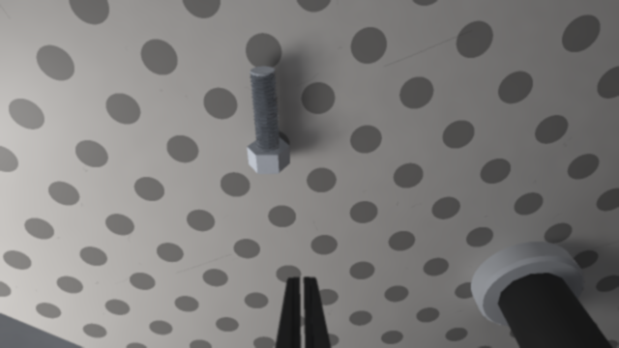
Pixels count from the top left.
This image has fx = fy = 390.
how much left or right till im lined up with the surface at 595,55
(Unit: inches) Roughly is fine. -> 7 in right, more or less.
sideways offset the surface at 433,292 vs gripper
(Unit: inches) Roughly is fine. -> For the surface at 433,292: 5 in right.
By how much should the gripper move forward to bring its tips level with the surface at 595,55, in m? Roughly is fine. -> The surface at 595,55: 0.16 m.
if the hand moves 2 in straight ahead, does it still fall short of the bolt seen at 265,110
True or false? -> True
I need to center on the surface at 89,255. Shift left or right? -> Left!
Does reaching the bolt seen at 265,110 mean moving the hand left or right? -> left
